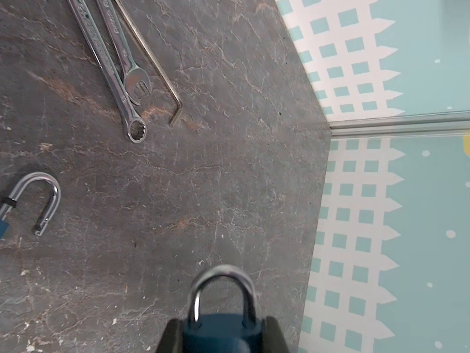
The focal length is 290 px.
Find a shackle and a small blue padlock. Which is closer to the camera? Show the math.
Shackle: pixel (37, 176), depth ≈ 19.4 cm
Small blue padlock: pixel (222, 338), depth ≈ 8.2 cm
Comparison: 8.2 < 19.4
Answer: small blue padlock
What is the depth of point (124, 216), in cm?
25.4
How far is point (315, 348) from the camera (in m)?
0.606
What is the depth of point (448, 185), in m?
0.607
